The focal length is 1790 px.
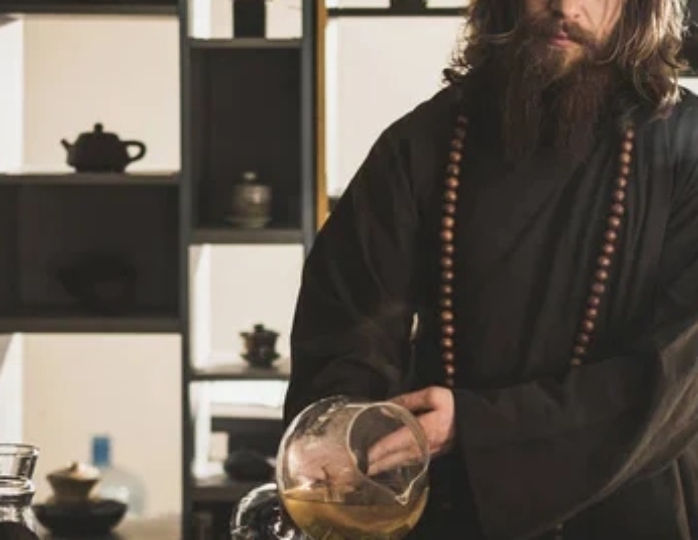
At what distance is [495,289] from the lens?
2.12m

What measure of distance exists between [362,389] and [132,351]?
171 inches

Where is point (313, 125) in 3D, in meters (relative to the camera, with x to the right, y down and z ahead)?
(-0.08, -0.34, 4.29)

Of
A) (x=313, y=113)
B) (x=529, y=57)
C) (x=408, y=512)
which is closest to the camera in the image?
(x=408, y=512)

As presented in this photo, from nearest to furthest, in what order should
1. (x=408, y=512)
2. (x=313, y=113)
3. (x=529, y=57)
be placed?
(x=408, y=512), (x=529, y=57), (x=313, y=113)

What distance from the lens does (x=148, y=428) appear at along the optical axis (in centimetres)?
634

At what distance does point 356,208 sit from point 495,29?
290 millimetres

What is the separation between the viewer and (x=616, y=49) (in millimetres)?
2108

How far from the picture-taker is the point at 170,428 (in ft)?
20.5

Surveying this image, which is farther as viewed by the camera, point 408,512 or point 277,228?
point 277,228

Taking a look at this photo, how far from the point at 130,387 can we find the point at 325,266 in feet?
14.0

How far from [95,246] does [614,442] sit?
2.83m

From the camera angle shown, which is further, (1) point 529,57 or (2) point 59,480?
(2) point 59,480

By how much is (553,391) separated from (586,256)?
259 millimetres

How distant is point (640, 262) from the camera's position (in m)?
2.09

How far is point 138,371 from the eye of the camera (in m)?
6.30

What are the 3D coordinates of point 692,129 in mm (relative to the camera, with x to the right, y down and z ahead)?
(405, -165, 2110)

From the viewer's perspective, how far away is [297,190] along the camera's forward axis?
14.7 feet

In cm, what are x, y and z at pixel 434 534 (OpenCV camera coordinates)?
(10, 32, 213)

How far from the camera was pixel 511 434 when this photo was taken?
1.86 metres

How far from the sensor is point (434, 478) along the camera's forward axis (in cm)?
208

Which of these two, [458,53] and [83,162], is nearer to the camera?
[458,53]

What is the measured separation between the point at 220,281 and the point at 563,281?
12.8 ft
